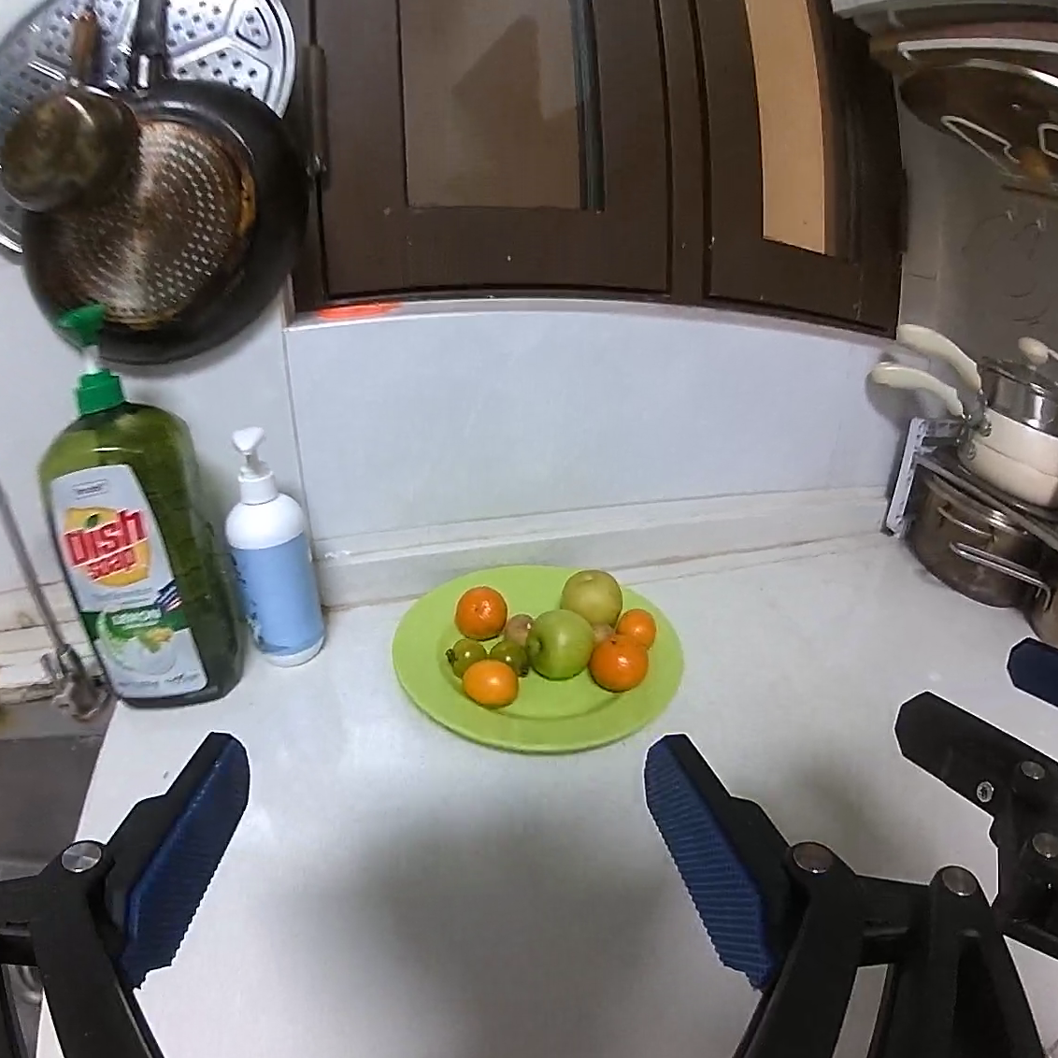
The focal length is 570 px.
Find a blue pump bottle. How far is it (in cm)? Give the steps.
Position in the image: (272, 578)
Endpoints: (230, 554), (308, 539)
Span in pixels = sqrt((308 - 230)^2 + (554 - 539)^2) = 79 px
Real span: about 5.8 cm
Depth = focal length * real span / span in pixels = 570 * 5.8 / 79 = 41.8 cm
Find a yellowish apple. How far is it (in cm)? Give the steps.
Position in the image: (592, 596)
Endpoints: (570, 578), (617, 621)
Span in pixels = sqrt((617 - 570)^2 + (621 - 578)^2) = 64 px
Real span: about 5.0 cm
Depth = focal length * real span / span in pixels = 570 * 5.0 / 64 = 44.5 cm
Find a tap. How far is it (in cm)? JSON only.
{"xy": [21, 553], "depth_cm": 34.6}
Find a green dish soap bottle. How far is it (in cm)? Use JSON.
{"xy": [141, 559], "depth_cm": 33.5}
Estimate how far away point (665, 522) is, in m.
0.542
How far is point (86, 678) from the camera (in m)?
0.409
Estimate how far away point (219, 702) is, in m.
0.411
